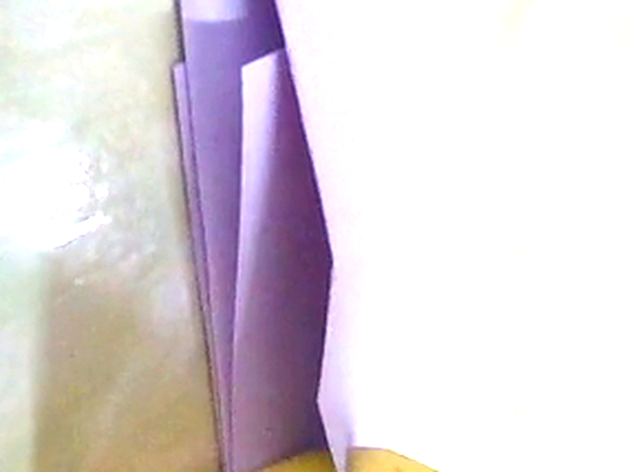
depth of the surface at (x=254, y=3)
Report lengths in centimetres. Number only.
6.8
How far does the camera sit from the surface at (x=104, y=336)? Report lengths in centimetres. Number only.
6.8
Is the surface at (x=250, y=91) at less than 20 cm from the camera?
yes
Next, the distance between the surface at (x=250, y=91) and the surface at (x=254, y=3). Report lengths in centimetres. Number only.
0.7
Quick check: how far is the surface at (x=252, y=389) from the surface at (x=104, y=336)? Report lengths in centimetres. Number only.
1.9
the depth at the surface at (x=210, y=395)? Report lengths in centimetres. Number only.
8.0
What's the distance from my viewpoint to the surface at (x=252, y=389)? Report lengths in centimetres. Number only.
8.3
